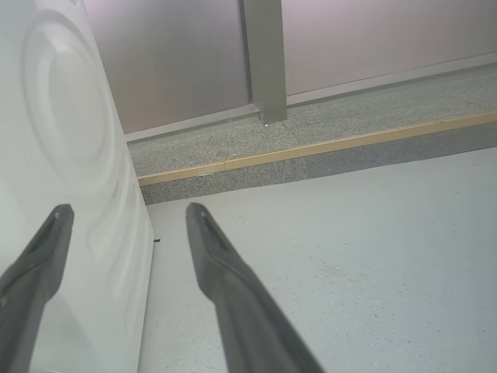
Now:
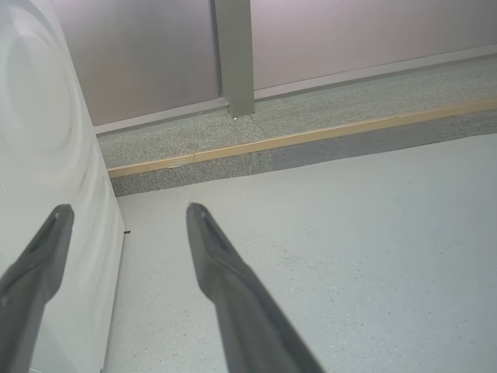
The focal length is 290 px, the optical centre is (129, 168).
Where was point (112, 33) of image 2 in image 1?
[140, 43]
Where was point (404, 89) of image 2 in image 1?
[448, 91]
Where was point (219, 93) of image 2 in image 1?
[249, 99]
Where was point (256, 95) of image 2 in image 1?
[288, 101]
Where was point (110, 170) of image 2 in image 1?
[139, 179]
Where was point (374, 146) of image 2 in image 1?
[417, 152]
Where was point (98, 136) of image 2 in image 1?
[128, 145]
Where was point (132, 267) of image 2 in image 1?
[163, 277]
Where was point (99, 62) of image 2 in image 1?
[127, 71]
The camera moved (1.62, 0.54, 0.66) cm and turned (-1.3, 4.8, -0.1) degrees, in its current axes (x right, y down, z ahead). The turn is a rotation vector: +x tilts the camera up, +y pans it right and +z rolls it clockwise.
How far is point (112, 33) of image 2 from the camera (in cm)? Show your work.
Same point in image 1: (140, 43)
Lens distortion: small
With the camera's turn undone = (140, 43) rotated by (1.3, -4.8, 0.1) degrees = (116, 35)
Shift in x = 116 - 112 = 4 px, too small to triangulate
Estimated depth: about 112.6 cm
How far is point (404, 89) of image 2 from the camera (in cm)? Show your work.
Same point in image 1: (448, 91)
Lens distortion: too large to triangulate
Estimated depth: about 94.0 cm
